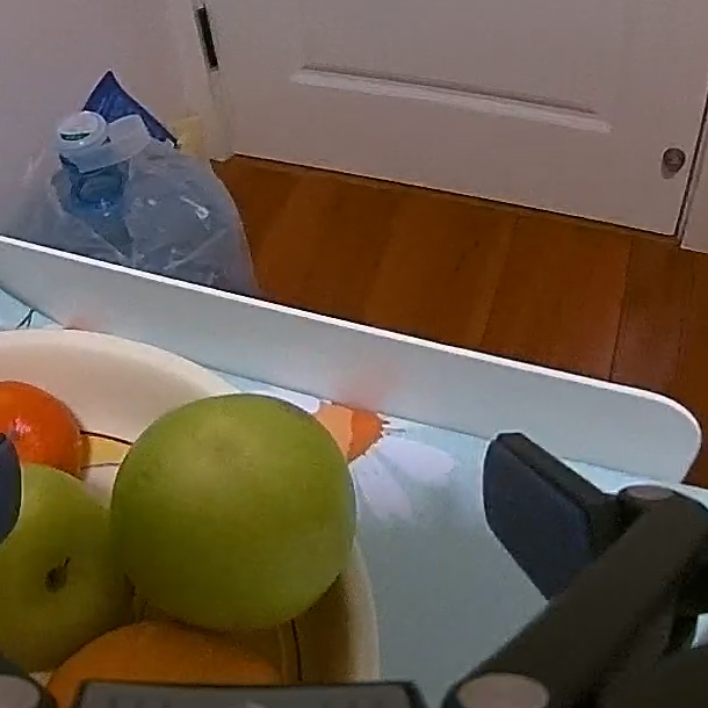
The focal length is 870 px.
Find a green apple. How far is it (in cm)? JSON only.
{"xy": [236, 499], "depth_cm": 16.4}
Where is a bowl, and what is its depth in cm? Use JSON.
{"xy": [114, 384], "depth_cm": 25.1}
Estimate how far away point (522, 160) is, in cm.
128.1
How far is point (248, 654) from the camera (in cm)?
17.4
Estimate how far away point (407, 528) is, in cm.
23.2
